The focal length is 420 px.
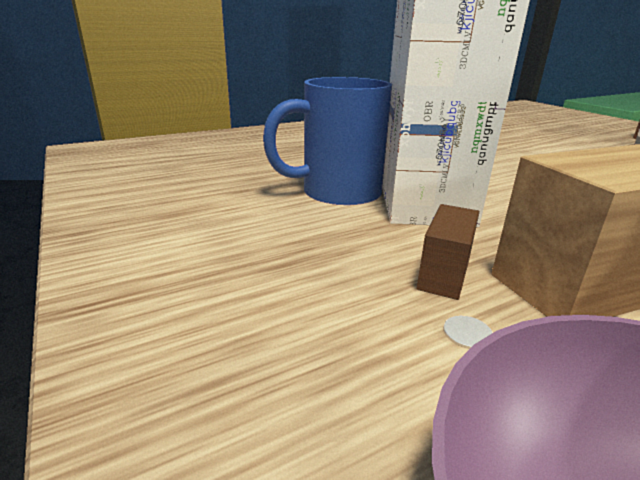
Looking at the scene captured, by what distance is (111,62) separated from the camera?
0.94m

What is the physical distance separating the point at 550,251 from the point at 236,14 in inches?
97.42

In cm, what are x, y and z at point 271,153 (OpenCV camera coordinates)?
(-3.8, -6.8, 33.0)

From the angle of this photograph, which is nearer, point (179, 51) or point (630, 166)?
point (630, 166)

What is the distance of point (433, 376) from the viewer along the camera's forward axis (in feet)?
0.60

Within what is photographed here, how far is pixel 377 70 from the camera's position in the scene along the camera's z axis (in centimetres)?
244.9

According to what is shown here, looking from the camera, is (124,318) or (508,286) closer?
(124,318)

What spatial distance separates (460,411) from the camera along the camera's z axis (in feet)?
0.42

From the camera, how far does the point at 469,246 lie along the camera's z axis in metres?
0.21

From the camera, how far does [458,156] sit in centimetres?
29.0

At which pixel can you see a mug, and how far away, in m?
[337,138], 0.322 m

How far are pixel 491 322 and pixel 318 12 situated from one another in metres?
2.45

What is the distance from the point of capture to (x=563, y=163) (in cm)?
20.9

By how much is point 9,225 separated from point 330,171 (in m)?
2.34

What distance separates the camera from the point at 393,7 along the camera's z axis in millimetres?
2302

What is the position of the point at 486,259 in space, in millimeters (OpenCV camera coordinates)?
(108, 13, 272)

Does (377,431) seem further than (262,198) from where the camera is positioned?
No

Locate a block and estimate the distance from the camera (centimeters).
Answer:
(447,251), 22.1 centimeters

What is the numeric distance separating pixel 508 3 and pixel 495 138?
80mm
